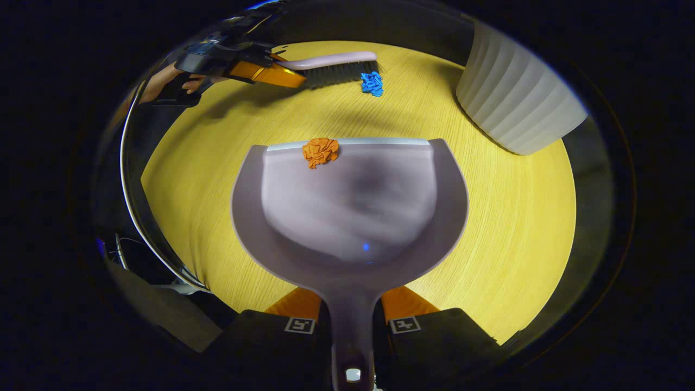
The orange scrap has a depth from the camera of 18 cm.
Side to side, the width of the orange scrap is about 4 cm.
